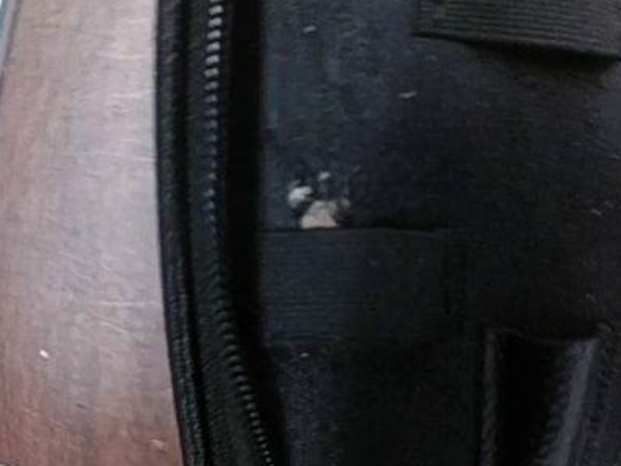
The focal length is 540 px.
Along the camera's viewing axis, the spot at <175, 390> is 97 millimeters out.
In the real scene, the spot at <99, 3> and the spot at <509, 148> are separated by 79 millimeters, point to point.
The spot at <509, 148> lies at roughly 89 millimeters from the camera.
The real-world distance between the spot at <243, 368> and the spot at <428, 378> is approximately 33 millimeters.
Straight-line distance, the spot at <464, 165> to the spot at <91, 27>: 72 millimeters.
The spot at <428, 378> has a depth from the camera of 93 millimeters.
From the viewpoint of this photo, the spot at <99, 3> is 89 millimeters away.
